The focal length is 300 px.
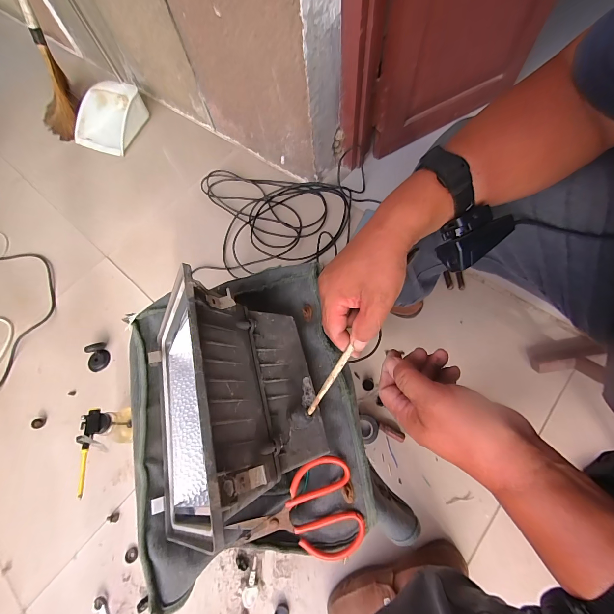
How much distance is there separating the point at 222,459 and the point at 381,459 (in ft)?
1.653

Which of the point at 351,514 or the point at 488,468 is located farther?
the point at 351,514

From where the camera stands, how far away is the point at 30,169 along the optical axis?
3.630ft

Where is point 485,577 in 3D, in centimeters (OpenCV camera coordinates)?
(32.7, 49.5, 54.2)

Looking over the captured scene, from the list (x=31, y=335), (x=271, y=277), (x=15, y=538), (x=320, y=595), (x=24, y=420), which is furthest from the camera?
(x=31, y=335)

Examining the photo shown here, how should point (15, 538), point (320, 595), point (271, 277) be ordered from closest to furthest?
point (271, 277) < point (320, 595) < point (15, 538)

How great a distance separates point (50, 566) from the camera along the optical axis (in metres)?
0.599

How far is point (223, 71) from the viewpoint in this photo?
2.848 feet

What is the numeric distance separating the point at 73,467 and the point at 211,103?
1137mm

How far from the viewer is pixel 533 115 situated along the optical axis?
246mm

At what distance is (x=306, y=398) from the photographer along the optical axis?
0.370m

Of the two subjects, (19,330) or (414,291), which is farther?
(19,330)

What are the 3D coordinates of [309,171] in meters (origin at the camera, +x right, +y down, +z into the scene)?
(0.008, -0.427, 0.929)

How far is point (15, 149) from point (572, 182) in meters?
1.741

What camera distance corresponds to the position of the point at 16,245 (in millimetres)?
970

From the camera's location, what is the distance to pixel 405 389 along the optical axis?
0.260 meters

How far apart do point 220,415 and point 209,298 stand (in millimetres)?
126

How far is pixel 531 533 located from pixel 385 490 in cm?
28.4

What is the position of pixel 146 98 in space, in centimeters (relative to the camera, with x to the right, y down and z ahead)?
(-67.2, -87.1, 123.9)

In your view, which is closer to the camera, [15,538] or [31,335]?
[15,538]

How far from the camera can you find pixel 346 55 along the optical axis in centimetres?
71.3

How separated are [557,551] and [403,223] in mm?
250

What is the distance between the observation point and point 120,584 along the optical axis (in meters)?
0.584
